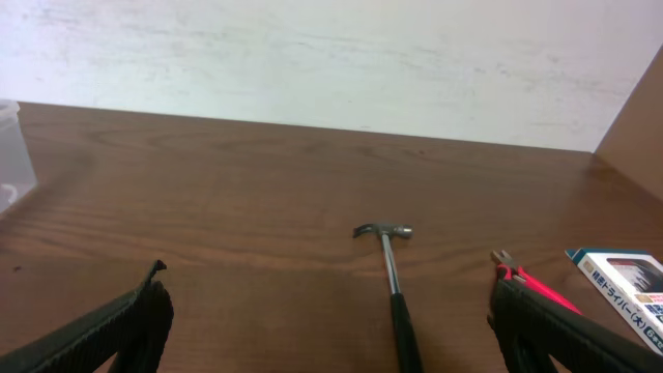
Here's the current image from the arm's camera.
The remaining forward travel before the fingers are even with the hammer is 250 millimetres.
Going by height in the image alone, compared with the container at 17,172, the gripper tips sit lower.
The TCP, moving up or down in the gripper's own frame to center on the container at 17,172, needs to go 63 millimetres down.
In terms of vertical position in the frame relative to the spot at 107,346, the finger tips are further up.
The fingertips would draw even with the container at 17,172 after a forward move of 252 millimetres.
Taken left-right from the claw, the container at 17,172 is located 331 millimetres to the left.
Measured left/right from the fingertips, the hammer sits 63 millimetres to the right.
